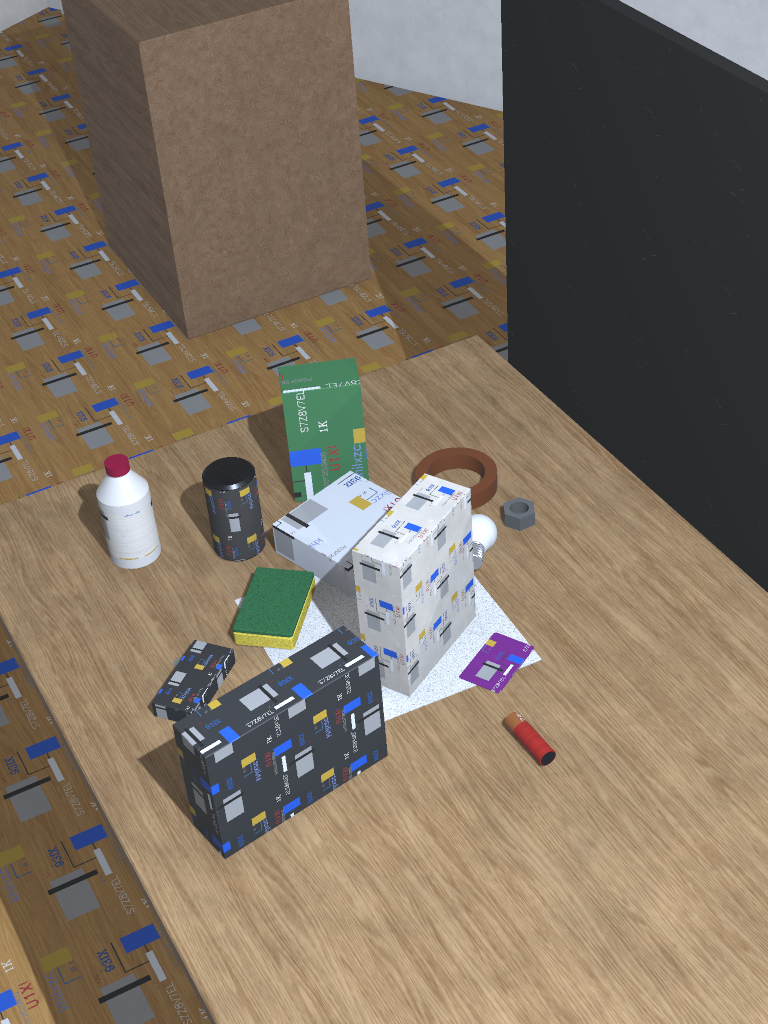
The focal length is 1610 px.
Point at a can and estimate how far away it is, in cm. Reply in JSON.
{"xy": [234, 508], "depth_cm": 198.1}
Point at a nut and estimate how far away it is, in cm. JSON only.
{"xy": [519, 513], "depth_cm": 207.5}
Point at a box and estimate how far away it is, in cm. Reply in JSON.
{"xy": [193, 680], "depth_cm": 184.6}
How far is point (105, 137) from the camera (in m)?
3.761
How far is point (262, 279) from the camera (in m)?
3.739
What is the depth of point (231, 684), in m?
1.870
